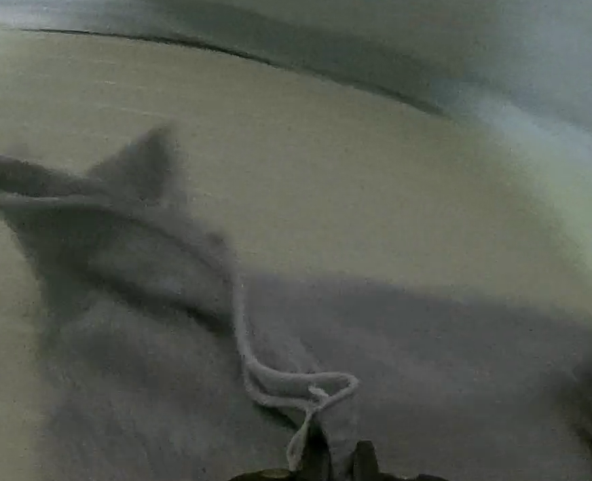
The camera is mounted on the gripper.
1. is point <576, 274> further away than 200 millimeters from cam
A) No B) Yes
B
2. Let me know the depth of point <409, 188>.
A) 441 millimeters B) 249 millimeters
A
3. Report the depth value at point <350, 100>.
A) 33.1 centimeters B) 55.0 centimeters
B
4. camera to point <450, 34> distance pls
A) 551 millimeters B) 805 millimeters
A
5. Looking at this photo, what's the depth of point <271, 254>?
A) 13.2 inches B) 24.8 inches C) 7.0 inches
A
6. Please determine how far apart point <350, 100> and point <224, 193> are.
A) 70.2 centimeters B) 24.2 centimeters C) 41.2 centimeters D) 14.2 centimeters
B
